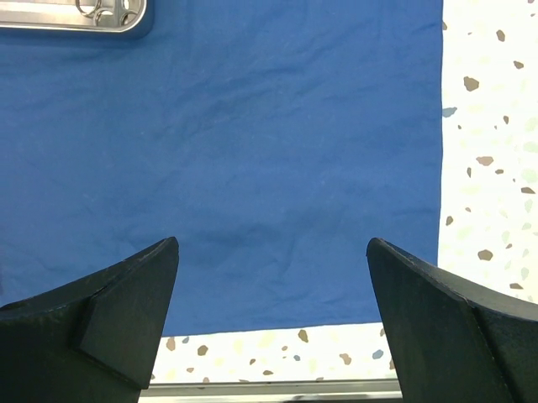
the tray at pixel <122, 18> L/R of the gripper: Left.
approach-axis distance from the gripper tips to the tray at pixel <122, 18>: 0.288 m.
